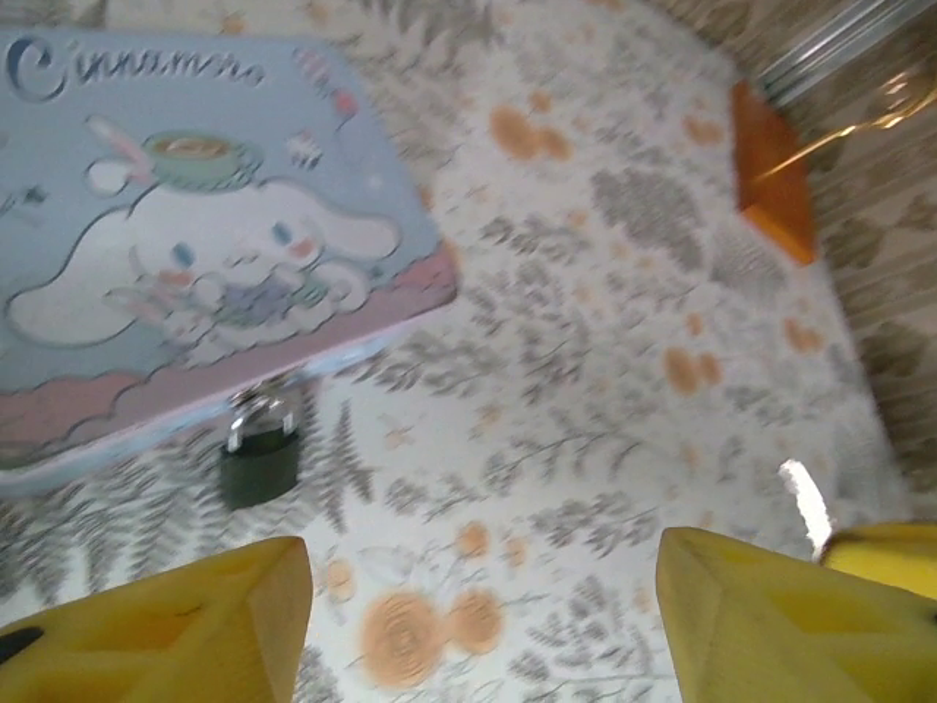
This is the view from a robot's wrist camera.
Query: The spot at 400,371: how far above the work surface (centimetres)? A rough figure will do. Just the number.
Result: 0
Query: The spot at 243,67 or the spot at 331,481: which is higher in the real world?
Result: spot at 243,67
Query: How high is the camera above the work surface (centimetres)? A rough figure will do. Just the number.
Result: 25
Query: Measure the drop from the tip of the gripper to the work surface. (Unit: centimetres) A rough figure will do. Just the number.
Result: 17
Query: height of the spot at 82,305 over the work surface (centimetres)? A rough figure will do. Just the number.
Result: 8
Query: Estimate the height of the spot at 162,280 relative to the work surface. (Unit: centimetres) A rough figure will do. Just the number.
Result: 8
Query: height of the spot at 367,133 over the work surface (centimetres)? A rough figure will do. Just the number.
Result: 8
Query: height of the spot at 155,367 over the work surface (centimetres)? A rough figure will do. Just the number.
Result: 8
